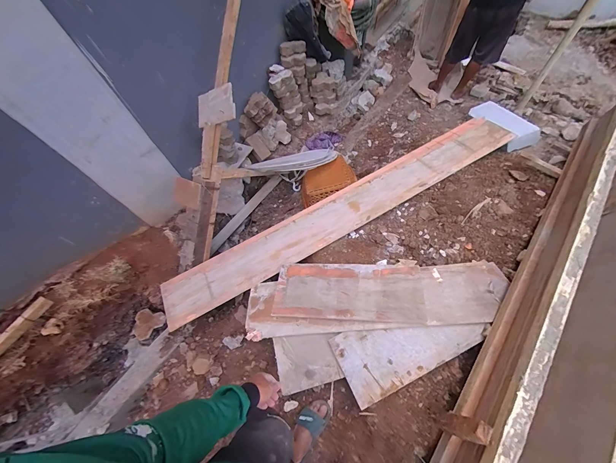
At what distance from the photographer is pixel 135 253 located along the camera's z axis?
1711 millimetres

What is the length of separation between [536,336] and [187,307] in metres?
1.572

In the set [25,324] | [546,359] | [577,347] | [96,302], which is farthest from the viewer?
[96,302]

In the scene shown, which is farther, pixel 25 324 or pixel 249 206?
pixel 249 206

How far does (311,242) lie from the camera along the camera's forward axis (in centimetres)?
157.7

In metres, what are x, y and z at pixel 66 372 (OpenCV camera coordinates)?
(-1.392, 0.809, 1.518)

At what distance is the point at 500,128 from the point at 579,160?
0.480 meters

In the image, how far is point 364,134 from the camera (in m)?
2.435

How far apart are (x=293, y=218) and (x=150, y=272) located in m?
1.030

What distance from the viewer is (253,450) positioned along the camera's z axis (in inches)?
23.31

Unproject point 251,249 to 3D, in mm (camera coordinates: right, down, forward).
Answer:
(-353, 115, 1645)

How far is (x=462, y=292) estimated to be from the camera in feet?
4.221

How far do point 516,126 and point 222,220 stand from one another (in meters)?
2.235

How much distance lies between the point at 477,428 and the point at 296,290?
0.877 meters

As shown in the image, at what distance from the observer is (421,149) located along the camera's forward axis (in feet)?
5.988

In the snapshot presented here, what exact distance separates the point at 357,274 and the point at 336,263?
0.147 m

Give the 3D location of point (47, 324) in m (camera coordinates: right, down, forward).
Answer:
(-1.368, 0.489, 1.385)

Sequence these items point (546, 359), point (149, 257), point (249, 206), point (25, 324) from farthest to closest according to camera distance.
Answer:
point (249, 206) → point (149, 257) → point (25, 324) → point (546, 359)

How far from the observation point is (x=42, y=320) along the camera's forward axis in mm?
1362

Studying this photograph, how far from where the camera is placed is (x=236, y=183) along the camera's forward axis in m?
2.053

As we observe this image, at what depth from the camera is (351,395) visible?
3.838 ft

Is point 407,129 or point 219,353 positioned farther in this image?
point 407,129

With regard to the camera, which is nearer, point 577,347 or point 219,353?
point 577,347
